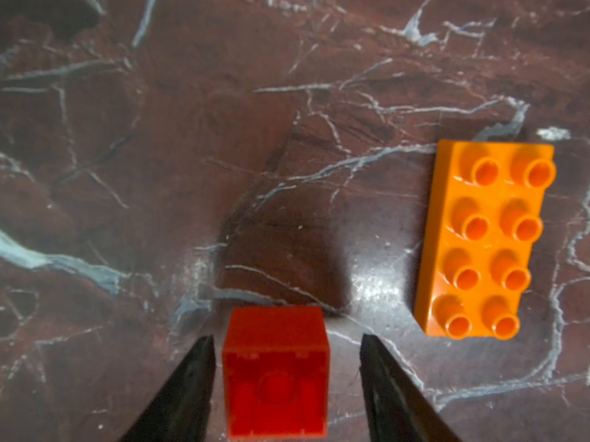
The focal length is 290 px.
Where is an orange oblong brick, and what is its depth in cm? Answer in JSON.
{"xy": [492, 179], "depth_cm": 8.5}
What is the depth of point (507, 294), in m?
0.10
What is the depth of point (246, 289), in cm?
10.5
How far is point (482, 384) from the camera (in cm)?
11.8
